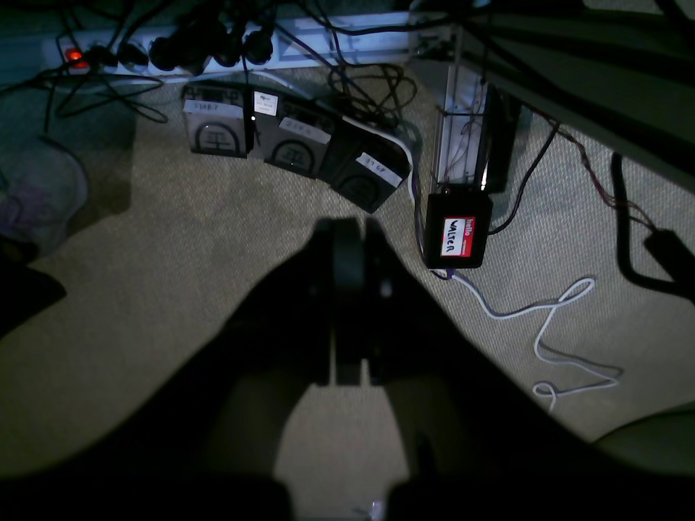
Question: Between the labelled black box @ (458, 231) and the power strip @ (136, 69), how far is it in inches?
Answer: ~23.0 inches

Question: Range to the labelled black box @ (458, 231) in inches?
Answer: ~28.4 inches

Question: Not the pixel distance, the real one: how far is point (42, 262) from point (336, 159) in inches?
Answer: ~27.5 inches

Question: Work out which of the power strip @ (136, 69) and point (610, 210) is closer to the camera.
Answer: The power strip @ (136, 69)

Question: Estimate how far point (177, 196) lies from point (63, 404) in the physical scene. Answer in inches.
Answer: ~30.0 inches

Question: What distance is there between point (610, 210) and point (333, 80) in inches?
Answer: ~24.1 inches

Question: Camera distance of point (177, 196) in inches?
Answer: ~30.4 inches

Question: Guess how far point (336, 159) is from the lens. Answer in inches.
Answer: ~27.4 inches

